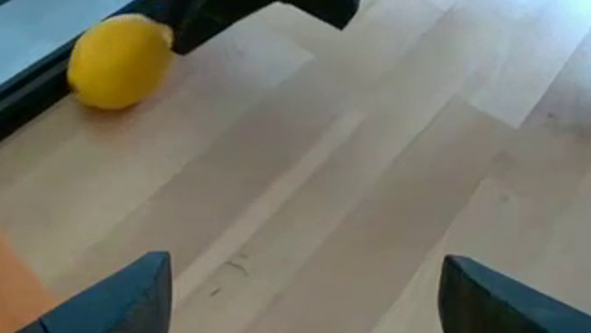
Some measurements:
Starting from the current fingertip position, how should the arm move in the gripper frame to reach the yellow lemon @ [120, 63]?
87 mm left; 7 mm up; 255 mm forward.
